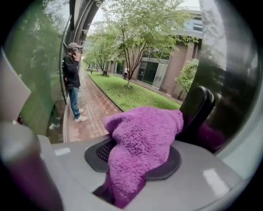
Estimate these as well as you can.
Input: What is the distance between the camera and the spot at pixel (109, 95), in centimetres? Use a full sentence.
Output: The spot at pixel (109, 95) sits 271.7 centimetres from the camera.
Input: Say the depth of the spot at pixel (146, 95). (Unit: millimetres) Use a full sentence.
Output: Relative to the camera, the spot at pixel (146, 95) sits at a depth of 3654 millimetres.
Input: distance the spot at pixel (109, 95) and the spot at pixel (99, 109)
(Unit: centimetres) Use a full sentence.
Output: Measured in 3D, the distance from the spot at pixel (109, 95) to the spot at pixel (99, 109) is 104.1 centimetres.
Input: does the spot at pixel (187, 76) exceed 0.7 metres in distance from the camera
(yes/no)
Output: yes
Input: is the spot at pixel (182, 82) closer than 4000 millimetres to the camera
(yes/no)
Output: yes
